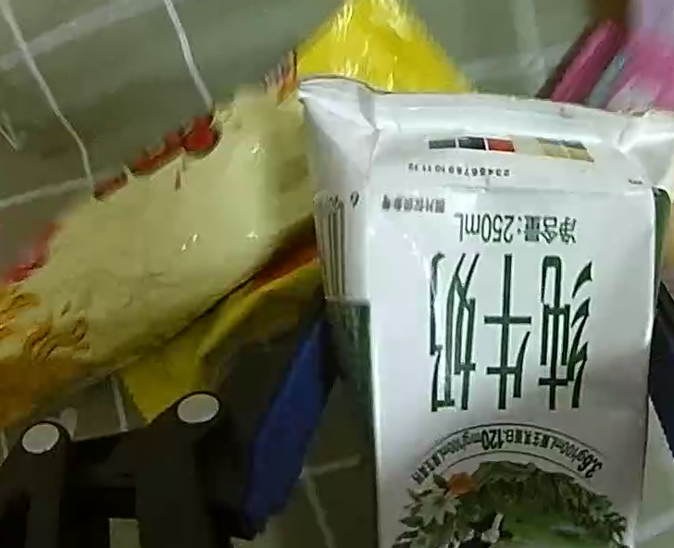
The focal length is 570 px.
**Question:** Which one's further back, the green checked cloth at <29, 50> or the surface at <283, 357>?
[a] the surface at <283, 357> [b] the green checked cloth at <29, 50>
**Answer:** [b] the green checked cloth at <29, 50>

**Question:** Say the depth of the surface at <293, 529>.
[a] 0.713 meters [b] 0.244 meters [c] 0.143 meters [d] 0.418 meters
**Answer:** [c] 0.143 meters

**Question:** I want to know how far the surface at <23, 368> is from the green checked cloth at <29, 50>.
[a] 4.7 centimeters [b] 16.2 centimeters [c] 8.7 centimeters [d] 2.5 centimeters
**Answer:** [c] 8.7 centimeters

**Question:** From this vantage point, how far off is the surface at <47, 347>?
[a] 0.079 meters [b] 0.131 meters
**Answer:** [b] 0.131 meters

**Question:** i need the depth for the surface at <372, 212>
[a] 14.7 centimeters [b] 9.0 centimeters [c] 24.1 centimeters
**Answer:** [b] 9.0 centimeters

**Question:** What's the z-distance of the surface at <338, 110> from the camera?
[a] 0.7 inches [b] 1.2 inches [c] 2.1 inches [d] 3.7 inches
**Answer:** [d] 3.7 inches

